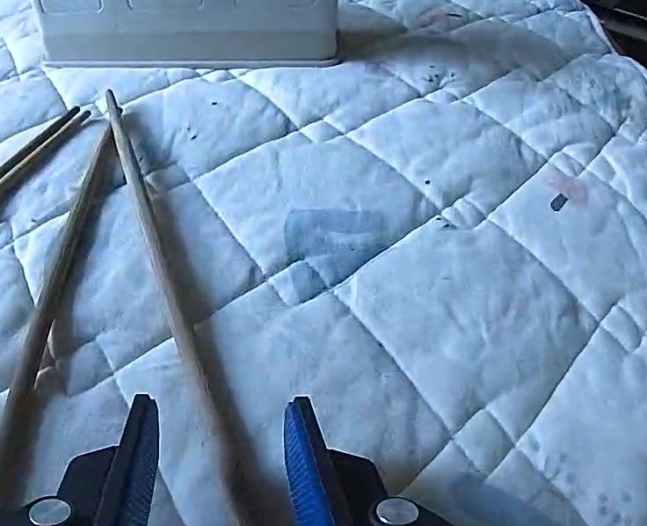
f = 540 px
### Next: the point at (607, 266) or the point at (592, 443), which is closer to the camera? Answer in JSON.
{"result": "point at (592, 443)"}

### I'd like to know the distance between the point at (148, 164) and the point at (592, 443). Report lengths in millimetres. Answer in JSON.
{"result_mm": 206}

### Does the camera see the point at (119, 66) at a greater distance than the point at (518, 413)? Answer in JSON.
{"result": true}

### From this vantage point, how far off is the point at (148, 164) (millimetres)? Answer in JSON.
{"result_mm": 228}

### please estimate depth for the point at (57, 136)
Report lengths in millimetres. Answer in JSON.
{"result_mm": 234}

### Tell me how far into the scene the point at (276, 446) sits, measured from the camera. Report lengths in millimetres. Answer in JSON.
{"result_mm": 142}

